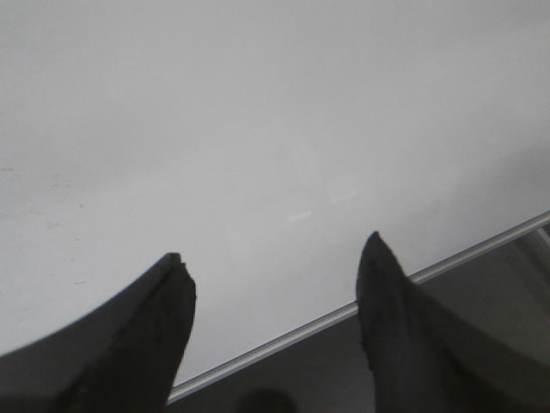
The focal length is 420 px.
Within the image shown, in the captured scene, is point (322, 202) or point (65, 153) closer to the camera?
point (65, 153)

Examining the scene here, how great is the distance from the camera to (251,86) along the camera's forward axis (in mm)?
322

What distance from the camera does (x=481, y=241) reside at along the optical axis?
1.625 feet

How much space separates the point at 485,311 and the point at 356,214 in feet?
2.96

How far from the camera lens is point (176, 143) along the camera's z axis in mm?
321

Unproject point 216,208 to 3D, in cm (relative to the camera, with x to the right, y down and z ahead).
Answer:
(-5.0, 1.8, 35.8)

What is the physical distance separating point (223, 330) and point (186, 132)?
0.683 ft

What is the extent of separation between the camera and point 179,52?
294 millimetres

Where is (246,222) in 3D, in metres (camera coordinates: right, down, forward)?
(-0.026, 0.031, 0.374)

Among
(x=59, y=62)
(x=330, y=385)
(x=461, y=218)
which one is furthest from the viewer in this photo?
(x=330, y=385)

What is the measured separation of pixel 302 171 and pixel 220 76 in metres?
0.11

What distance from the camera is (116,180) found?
12.48 inches

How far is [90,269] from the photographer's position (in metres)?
0.34

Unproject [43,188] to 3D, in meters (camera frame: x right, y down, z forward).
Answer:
(-0.164, 0.000, 0.301)

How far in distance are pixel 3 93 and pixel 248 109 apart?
16.2 centimetres

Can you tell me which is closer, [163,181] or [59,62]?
[59,62]

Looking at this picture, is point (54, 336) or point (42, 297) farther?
point (42, 297)

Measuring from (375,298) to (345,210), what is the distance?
0.31 meters

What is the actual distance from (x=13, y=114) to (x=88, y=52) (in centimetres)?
6.3

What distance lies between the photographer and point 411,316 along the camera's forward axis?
82 mm

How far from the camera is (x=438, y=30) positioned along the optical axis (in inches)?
14.27

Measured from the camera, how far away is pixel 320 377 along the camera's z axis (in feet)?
3.35

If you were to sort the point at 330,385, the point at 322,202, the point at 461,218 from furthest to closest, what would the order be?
the point at 330,385, the point at 461,218, the point at 322,202
